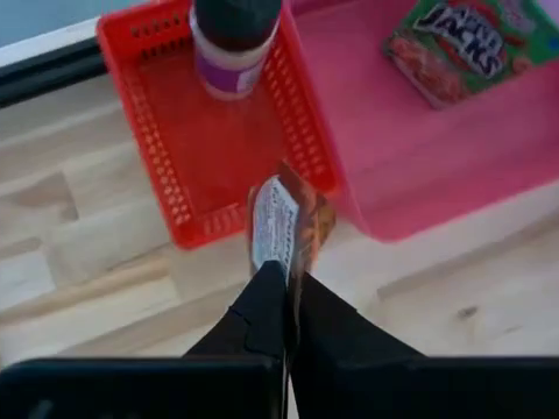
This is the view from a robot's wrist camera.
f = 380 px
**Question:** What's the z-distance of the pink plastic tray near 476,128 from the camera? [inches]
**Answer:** About 12.8 in.

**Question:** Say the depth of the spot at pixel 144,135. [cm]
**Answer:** About 23.2 cm.

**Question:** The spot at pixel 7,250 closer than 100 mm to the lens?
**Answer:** No.

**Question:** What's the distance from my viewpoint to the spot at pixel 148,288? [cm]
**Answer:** About 28.0 cm.

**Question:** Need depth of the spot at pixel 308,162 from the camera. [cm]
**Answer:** About 27.2 cm.

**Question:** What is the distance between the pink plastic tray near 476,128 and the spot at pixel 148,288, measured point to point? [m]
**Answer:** About 0.294 m.

